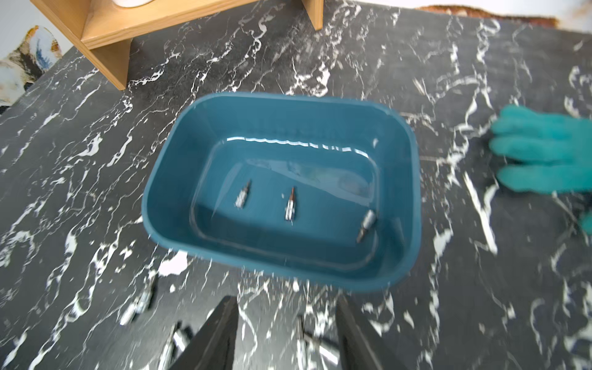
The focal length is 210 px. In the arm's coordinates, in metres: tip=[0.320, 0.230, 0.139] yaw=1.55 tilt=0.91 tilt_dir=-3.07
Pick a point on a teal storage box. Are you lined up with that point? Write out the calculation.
Teal storage box: pixel (336, 148)
Going straight down, the gripper lands at: (302, 298)
Offset right in the picture ≈ 0.048 m
Offset up in the picture ≈ 0.158 m
Picture right, in the arm's axes = (cos(yaw), sin(yaw)) = (cos(1.55), sin(1.55)) = (0.021, 1.000)
Picture up, in the arm's axes = (-sin(yaw), cos(yaw)) = (-1.000, 0.021)
Move = offset right × picture right + offset up × picture up = 0.048 × (0.021, 1.000) + 0.158 × (-1.000, 0.021) = (-0.157, 0.051) m
Goal = tip + move = (0.320, 0.230) + (-0.157, 0.051) = (0.163, 0.281) m
Distance to move = √((-0.157)² + 0.051²) = 0.165 m
Lined up (within 0.02 m)? 0.165 ≥ 0.02, so no
